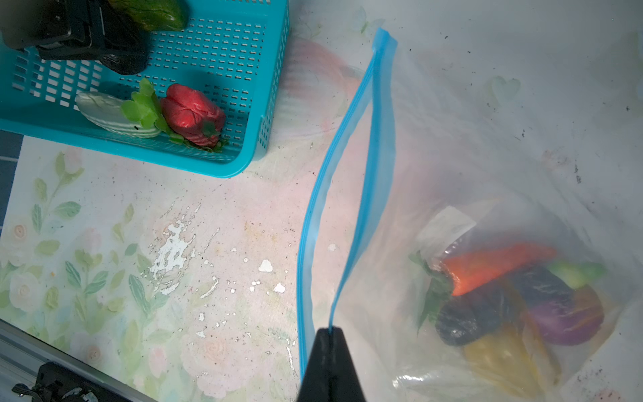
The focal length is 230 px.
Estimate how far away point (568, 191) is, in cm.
27.6
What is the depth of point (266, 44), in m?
0.22
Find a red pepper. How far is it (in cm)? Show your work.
Pixel: (195, 118)
Endpoints: (179, 134), (205, 96)
Span in the image = sqrt((205 - 179)^2 + (134 - 96)^2) = 46 px
Physical span: about 5.5 cm
Depth = focal length * physical span / span in the image = 230 * 5.5 / 46 = 27.5 cm
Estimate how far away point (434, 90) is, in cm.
29.8
